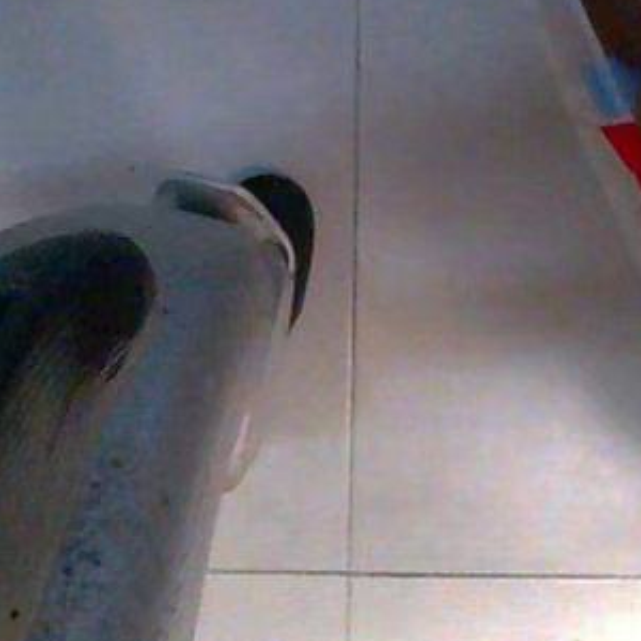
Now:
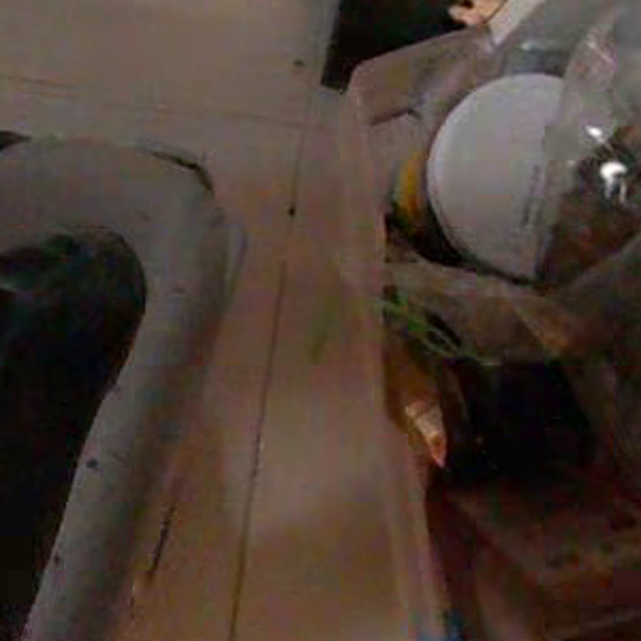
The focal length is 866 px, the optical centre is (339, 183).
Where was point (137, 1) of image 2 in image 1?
out of view
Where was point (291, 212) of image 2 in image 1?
out of view
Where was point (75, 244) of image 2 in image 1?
on the gripper
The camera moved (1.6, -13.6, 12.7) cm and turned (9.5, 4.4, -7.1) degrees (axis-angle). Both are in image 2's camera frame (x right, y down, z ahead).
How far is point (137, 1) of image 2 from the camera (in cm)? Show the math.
Match in image 1: out of view, so can't triangulate
Depth ≈ 47.2 cm
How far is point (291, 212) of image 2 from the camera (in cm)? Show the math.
Match in image 1: out of view, so can't triangulate
Depth ≈ 48.6 cm
